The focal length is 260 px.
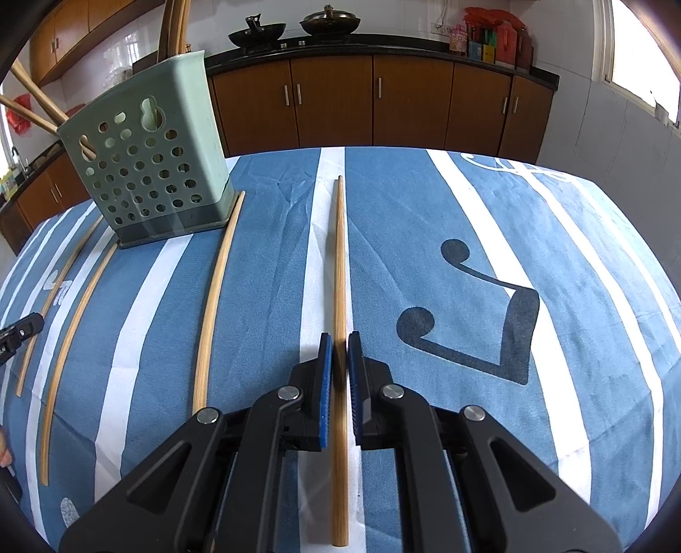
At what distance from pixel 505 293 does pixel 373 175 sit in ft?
0.528

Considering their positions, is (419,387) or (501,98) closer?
(419,387)

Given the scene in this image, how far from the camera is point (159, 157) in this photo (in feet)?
0.451

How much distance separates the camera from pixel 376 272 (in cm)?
15.9

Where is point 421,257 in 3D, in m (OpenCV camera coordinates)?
(0.053, -0.012, 0.166)

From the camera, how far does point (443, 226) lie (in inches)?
7.38

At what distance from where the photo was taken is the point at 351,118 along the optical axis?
1.098 metres

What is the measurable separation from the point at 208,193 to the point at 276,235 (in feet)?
0.209

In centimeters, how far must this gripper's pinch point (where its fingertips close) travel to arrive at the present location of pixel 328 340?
1.7

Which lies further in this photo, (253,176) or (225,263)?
(253,176)

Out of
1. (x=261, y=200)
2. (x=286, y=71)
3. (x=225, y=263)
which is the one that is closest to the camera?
(x=225, y=263)

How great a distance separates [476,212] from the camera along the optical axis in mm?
202

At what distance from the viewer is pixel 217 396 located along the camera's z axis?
0.109 m

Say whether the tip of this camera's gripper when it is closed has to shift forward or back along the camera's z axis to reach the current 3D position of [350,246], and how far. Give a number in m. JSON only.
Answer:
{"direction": "forward", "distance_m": 0.045}

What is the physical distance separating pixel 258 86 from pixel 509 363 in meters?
1.297

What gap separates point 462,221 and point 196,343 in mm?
207

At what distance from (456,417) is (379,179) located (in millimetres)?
215

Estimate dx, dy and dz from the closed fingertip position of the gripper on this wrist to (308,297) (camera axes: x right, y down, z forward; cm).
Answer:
(-1.9, -2.4, 1.8)

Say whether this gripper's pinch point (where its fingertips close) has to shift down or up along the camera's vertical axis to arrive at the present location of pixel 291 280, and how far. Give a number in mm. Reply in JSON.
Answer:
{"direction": "up", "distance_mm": 34}

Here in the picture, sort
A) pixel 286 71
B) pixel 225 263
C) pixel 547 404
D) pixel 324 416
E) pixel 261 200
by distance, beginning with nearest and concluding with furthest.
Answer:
pixel 324 416 → pixel 547 404 → pixel 225 263 → pixel 261 200 → pixel 286 71

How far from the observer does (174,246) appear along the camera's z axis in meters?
0.184

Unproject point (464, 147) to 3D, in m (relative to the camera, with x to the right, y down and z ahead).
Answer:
(0.689, -0.718, 1.220)

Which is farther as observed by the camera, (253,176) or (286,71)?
(286,71)

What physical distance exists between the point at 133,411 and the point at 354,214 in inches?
8.00

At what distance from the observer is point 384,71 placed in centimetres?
91.2

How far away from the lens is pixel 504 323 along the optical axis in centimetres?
13.0

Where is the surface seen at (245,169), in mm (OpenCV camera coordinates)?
(-105, -119, 260)
